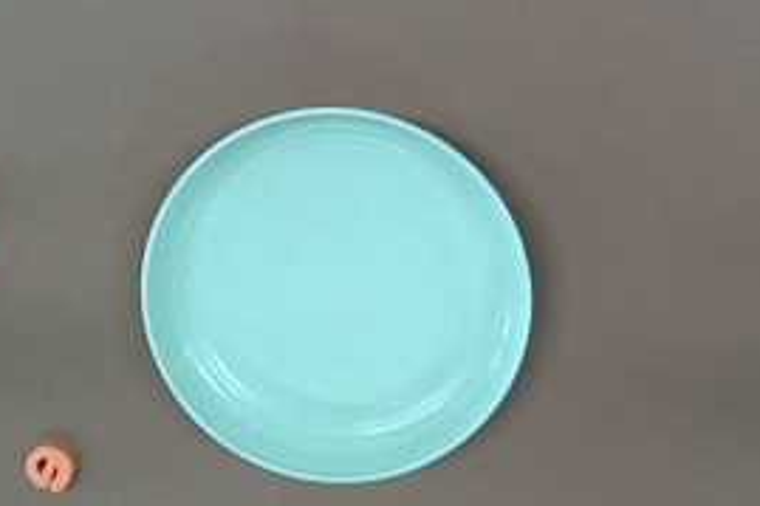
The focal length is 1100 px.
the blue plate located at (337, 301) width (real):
198 millimeters.
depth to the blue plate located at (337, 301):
577 millimeters.
